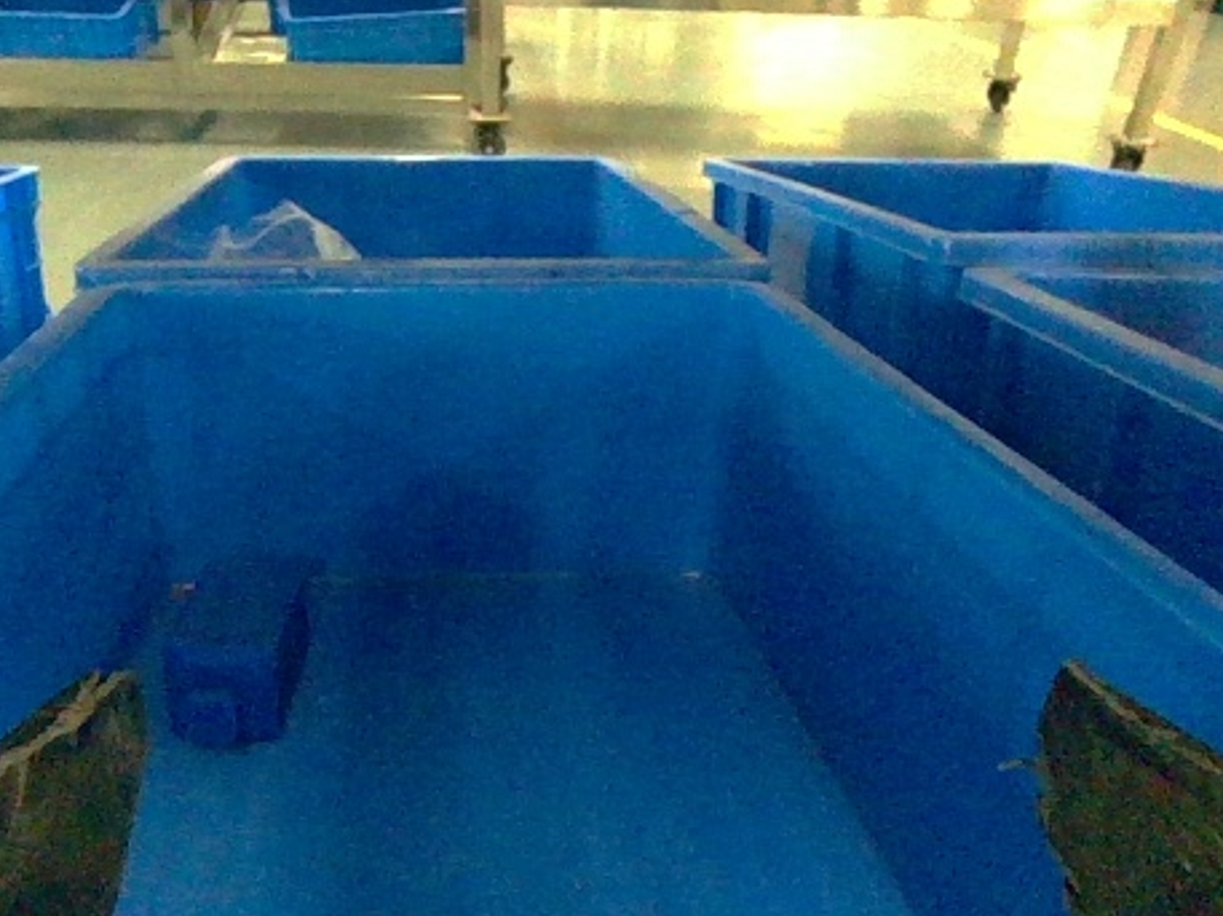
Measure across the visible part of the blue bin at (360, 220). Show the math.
Real span ≈ 34.0 cm
Edges: (145, 222), (699, 217)
Span in pixels = √((699 - 145)² + (222 - 217)²) = 554 px
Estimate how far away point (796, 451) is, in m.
0.452
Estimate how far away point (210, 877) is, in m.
0.375
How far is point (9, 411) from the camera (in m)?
0.354
